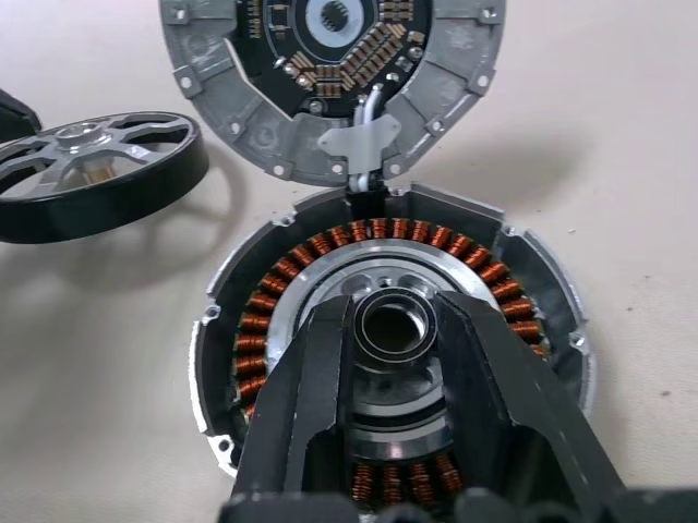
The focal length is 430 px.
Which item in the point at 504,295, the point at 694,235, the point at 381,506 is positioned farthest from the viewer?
the point at 694,235

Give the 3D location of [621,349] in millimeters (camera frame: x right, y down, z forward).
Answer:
(81, 27, 124)

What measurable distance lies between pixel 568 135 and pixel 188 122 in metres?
0.161

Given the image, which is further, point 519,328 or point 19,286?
point 19,286

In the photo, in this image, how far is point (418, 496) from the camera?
0.083m

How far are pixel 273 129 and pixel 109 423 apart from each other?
0.335ft

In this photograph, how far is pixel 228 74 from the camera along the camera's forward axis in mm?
121

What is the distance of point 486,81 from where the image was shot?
12.1 cm

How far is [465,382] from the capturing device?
0.078 m

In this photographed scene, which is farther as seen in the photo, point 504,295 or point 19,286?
point 19,286

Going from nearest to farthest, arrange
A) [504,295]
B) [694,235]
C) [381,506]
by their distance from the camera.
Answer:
1. [381,506]
2. [504,295]
3. [694,235]

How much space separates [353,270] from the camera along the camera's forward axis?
0.393 feet

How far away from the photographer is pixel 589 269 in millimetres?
142

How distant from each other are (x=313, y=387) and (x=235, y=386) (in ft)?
0.158

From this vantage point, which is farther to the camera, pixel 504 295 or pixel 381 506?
pixel 504 295

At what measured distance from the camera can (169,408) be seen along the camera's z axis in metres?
0.131

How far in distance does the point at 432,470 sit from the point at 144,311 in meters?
0.116

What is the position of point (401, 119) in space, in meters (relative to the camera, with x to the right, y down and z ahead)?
(0.017, -0.040, 0.126)

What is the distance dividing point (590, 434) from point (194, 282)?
5.27 inches

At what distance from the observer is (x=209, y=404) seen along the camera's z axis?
0.100 metres

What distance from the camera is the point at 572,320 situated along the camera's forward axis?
101 millimetres

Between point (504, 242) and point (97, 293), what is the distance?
14.6 cm

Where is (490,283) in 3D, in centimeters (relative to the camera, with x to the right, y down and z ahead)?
(4.0, 0.7, 11.6)
